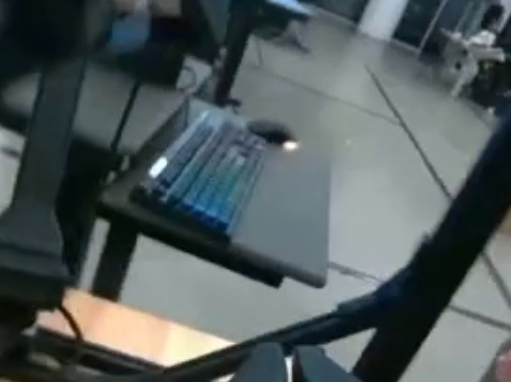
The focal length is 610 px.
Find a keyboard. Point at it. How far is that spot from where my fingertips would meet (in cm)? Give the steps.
Where the fingertips would meet: at (287, 372), depth ≈ 11.0 cm
Keyboard: at (203, 175), depth ≈ 95.5 cm
Forward = object depth − fingertip depth = 95.5 − 11.0 = 84.5 cm
Right of the fingertips ≈ -5.5 cm
Down from the fingertips ≈ -16.2 cm
Straight-line distance = √(forward² + right² + down²) = √(84.5² + (-5.5)² + (-16.2)²) = 86.2 cm
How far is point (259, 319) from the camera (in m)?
2.269
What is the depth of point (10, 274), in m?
0.545
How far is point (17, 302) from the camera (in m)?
0.571
